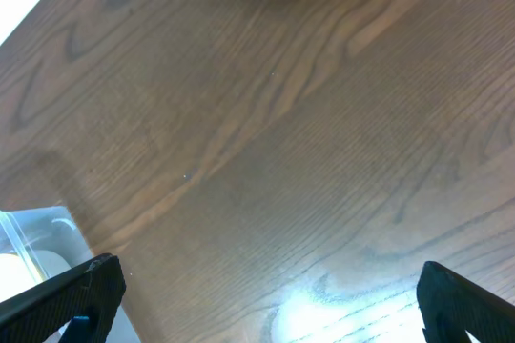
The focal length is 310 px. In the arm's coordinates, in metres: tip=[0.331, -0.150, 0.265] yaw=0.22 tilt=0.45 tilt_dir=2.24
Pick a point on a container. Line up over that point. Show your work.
Container: at (36, 234)
Spot straight below the gripper: (314, 194)
Offset right in the image ≈ -0.338 m
Offset up in the image ≈ -0.056 m
Image right, in the arm's axes = (cos(yaw), sin(yaw)) = (cos(0.22), sin(0.22)) = (0.976, 0.218)
Image up, in the arm's axes = (-sin(yaw), cos(yaw)) = (-0.218, 0.976)
Move = offset right · image right + offset up · image up = -0.338 · (0.976, 0.218) + (-0.056) · (-0.218, 0.976) = (-0.318, -0.128) m
New position = tip + move = (0.331, -0.150) + (-0.318, -0.128) = (0.013, -0.278) m
Distance to move = √((-0.318)² + (-0.128)²) = 0.343 m
Lined up before moving (within 0.02 m)? 0.343 ≥ 0.02, so no
